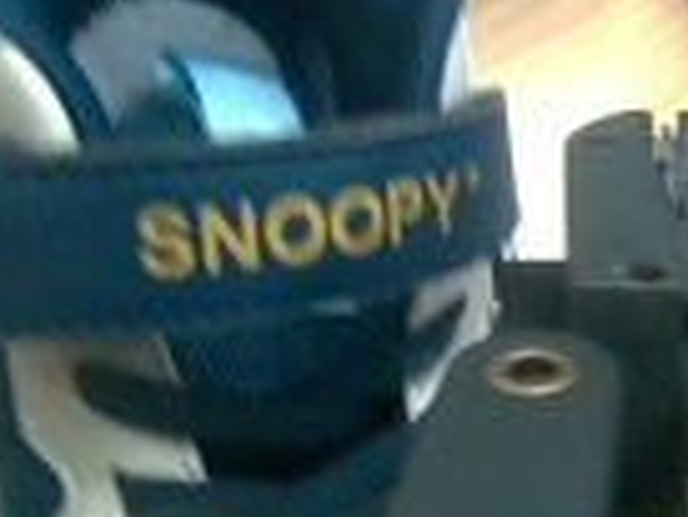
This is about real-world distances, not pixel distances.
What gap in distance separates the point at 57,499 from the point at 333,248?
4.2cm

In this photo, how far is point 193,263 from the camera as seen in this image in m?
0.124

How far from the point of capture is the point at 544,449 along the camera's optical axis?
66 mm

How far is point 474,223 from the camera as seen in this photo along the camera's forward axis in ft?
0.456

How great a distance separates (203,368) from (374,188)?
0.030 m

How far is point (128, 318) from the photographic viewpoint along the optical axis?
12.5 cm

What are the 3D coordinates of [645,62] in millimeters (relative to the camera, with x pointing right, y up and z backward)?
(84, 55, -292)

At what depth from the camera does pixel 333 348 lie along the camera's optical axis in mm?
139

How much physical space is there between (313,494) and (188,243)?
3.1 cm

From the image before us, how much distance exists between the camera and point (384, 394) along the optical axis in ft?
0.445

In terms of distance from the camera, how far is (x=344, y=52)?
0.581ft

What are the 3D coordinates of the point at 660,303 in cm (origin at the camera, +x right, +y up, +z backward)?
(2.3, -0.3, -7.6)

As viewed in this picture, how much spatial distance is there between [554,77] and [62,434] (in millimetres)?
185

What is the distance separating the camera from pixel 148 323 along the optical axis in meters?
0.125

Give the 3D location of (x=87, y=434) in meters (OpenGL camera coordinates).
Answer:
(-0.028, -0.020, -0.133)

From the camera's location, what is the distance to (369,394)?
13.6cm

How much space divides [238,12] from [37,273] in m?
0.073
